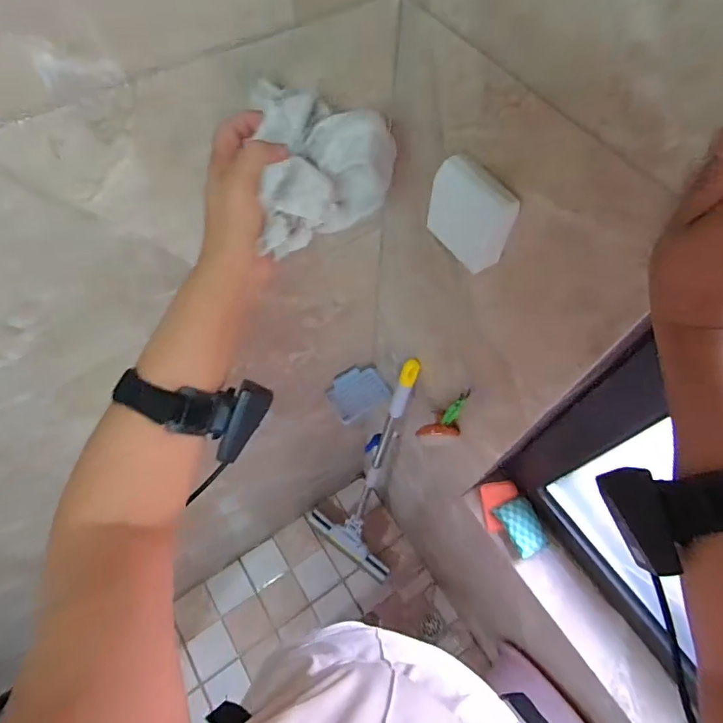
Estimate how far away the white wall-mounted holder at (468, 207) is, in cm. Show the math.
Opposite edges: (433, 178), (506, 244)
True size ≈ 9.9 cm
Size in pixels = √((506 - 433)² + (244 - 178)²) = 98 px
Focal length ≈ 460 px
Distance = focal length · true size / size in pixels = 460 · 9.9 / 98 = 46.5 cm
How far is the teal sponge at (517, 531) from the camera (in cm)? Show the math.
Opposite edges: (507, 501), (538, 552)
True size ≈ 12.4 cm
Size in pixels = √((538 - 507)² + (552 - 501)²) = 60 px
Distance = focal length · true size / size in pixels = 460 · 12.4 / 60 = 95.1 cm
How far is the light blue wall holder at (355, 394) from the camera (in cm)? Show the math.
Opposite edges: (334, 407), (382, 376)
True size ≈ 12.7 cm
Size in pixels = √((382 - 334)² + (407 - 376)²) = 57 px
Distance = focal length · true size / size in pixels = 460 · 12.7 / 57 = 102.5 cm
